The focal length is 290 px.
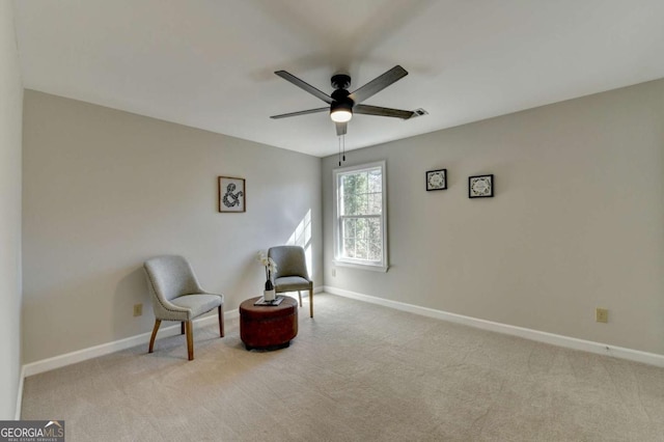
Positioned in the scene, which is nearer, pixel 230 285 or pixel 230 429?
pixel 230 429

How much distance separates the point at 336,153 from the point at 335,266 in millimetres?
1933

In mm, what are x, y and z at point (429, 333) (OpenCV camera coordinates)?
(1095, 1271, 3230)

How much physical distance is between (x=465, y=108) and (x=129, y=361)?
4.12 meters

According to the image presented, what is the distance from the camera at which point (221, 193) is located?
3.71 meters

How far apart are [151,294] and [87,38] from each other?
2088mm

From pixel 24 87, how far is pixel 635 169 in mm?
5301

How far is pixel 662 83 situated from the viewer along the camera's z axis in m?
2.41

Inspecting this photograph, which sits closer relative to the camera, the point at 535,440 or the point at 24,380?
the point at 535,440

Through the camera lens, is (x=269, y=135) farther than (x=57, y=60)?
Yes

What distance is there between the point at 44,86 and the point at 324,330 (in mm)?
3468

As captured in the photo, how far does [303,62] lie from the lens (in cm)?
212

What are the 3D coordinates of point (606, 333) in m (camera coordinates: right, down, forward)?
(2.55, 1.05, 2.66)

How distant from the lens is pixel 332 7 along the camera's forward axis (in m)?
1.59

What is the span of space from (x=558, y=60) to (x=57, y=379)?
4.64m

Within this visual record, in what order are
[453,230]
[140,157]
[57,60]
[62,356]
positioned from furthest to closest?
[453,230] > [140,157] > [62,356] > [57,60]

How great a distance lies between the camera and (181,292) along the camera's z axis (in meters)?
3.12

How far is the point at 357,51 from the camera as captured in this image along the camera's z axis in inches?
78.2

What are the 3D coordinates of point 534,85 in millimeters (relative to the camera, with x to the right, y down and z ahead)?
(1780, -1188, 2512)

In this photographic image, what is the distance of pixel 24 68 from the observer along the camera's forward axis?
84.3 inches

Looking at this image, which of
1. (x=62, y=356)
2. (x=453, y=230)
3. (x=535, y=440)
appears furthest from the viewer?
(x=453, y=230)

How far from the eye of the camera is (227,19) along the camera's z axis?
167 centimetres

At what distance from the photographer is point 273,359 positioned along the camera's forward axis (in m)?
2.66
